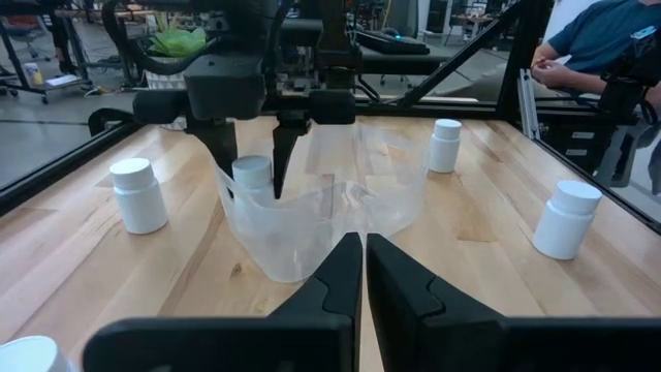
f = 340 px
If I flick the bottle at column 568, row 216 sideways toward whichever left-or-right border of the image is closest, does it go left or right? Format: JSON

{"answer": "right"}

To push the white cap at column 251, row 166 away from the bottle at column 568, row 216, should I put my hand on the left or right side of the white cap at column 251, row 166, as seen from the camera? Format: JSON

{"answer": "right"}

